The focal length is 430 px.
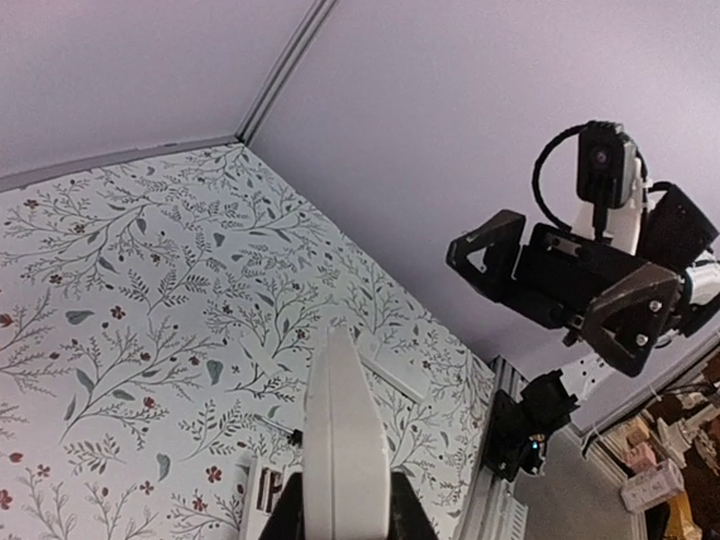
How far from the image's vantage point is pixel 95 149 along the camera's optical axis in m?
0.563

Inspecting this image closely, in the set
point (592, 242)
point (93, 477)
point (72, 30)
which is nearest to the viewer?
point (592, 242)

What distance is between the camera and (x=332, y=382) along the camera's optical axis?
0.321ft

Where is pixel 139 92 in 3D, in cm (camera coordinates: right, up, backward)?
(-33.2, 27.0, -55.9)

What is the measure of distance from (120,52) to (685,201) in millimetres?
649

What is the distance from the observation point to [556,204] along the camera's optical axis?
72.3cm

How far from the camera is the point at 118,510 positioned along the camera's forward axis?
281mm

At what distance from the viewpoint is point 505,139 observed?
72.2 centimetres

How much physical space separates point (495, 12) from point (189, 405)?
77.0 cm

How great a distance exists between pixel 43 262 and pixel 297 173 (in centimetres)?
58.9

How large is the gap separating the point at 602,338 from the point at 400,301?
59.7 centimetres

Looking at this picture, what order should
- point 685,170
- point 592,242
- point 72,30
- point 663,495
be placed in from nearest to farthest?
point 592,242
point 72,30
point 685,170
point 663,495

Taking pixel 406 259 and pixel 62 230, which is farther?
pixel 406 259

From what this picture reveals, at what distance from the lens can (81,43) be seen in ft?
1.321

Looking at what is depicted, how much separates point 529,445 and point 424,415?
9.26 inches

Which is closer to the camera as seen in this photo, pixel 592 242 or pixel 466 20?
pixel 592 242

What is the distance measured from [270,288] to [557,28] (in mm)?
652

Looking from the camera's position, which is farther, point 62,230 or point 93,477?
point 62,230

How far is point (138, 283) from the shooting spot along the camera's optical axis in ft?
1.508

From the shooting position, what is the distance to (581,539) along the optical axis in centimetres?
59.0

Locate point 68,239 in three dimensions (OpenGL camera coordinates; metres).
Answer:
(-0.344, 0.036, -0.431)

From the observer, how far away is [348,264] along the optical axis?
0.769 meters

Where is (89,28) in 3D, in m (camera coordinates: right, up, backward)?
(-0.326, 0.295, -0.396)
